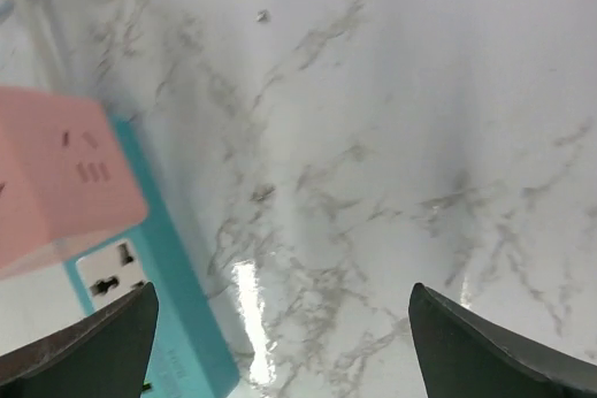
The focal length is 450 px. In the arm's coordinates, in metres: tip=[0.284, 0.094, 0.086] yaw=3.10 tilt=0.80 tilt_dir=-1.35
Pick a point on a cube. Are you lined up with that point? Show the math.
Cube: pixel (27, 193)
Going straight down, the gripper lands at: (322, 261)
Gap right in the picture ≈ -0.084 m
Gap up in the picture ≈ 0.035 m
Picture right, in the arm's axes = (cos(yaw), sin(yaw)) = (cos(3.10), sin(3.10)) = (-0.999, 0.042)
Picture up, in the arm's axes = (-sin(yaw), cos(yaw)) = (-0.042, -0.999)
Move = gap right * picture right + gap up * picture up = -0.084 * (-0.999, 0.042) + 0.035 * (-0.042, -0.999) = (0.082, -0.038) m
New position = tip + move = (0.284, 0.094) + (0.082, -0.038) = (0.366, 0.056) m
Length of the move = sqrt(0.082^2 + (-0.038)^2) = 0.090 m
Lined up (within 0.02 m)? 0.090 >= 0.02, so no
